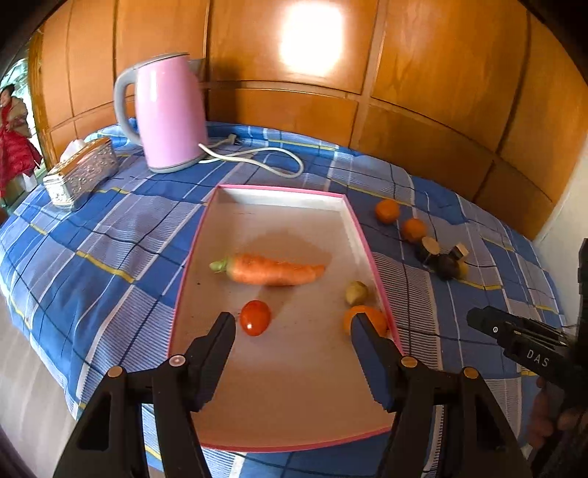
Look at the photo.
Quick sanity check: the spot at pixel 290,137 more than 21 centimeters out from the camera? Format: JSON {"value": true}
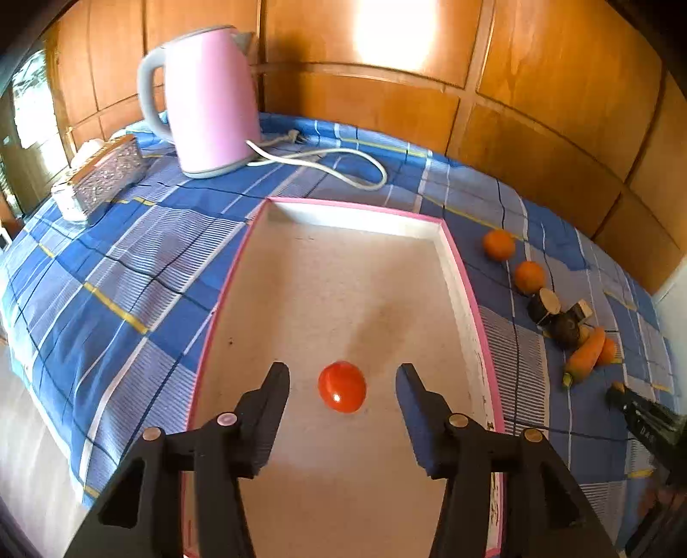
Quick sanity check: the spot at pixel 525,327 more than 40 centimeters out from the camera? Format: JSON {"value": false}
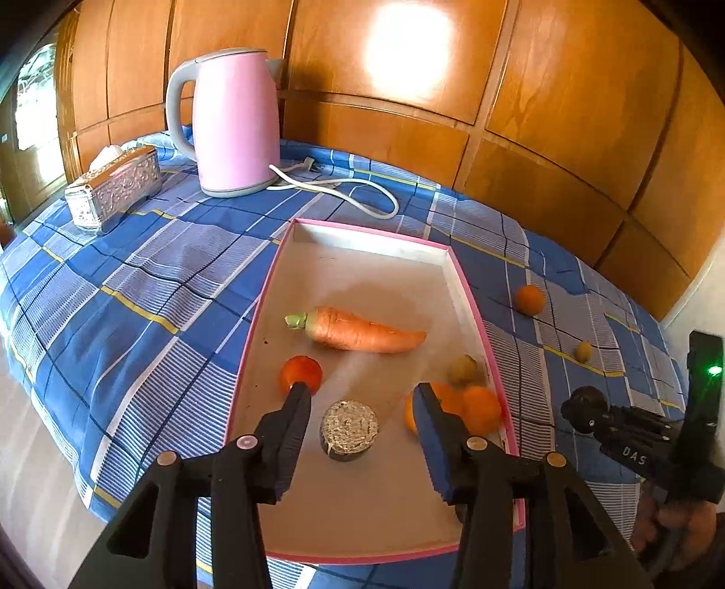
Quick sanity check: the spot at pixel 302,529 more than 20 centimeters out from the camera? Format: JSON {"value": false}
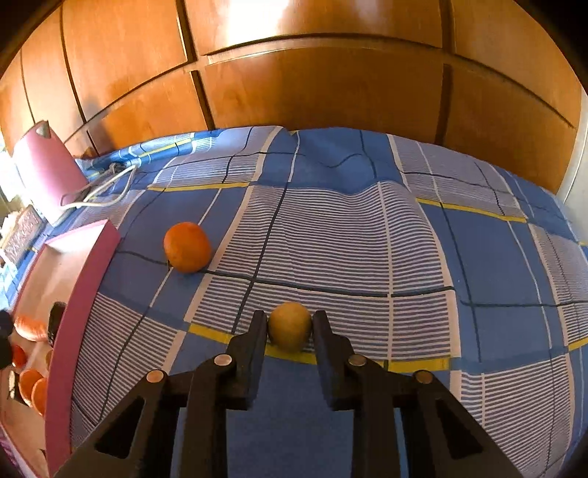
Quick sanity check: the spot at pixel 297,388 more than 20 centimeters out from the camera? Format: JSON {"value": false}
